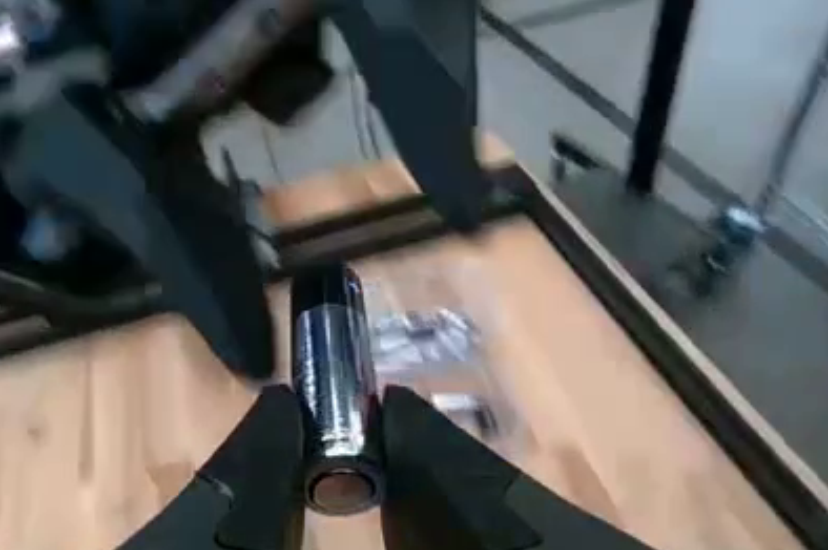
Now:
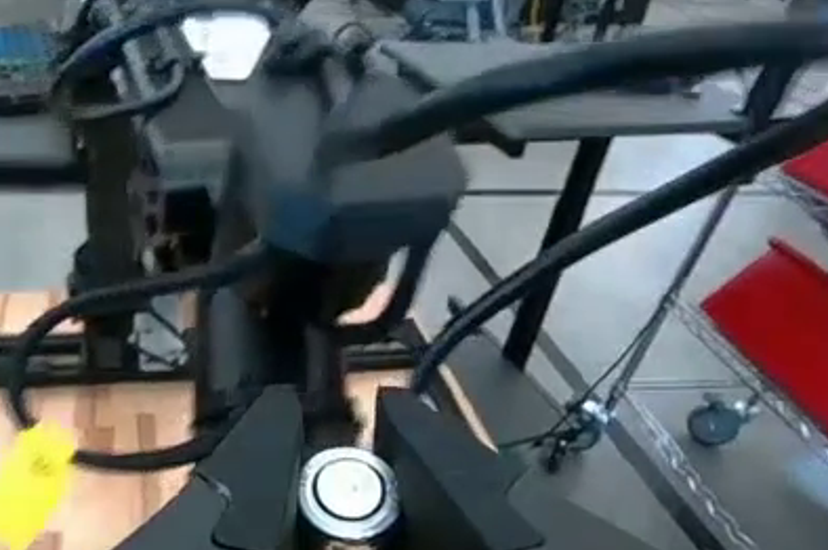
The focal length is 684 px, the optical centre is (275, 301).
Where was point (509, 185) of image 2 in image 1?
out of view
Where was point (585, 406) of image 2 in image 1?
[731, 216]
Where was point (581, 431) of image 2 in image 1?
[730, 244]
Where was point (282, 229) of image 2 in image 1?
moved
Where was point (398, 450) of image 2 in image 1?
on the gripper
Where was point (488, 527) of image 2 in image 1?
on the gripper
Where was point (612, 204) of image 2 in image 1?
out of view
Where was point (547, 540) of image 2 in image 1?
on the gripper
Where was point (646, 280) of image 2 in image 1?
[785, 59]
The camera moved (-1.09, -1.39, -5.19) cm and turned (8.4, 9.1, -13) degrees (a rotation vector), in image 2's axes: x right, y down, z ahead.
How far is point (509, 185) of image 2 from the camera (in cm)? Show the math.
In image 1: out of view, so can't triangulate
Estimated depth ≈ 312.8 cm
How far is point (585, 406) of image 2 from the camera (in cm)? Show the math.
In image 1: (731, 216)
Lens distortion: small
With the camera's turn undone = (731, 216) rotated by (-8.4, -9.1, 13) degrees = (586, 403)
Shift in y = 403 − 406 = -3 px, too small to triangulate
Estimated depth ≈ 171.3 cm
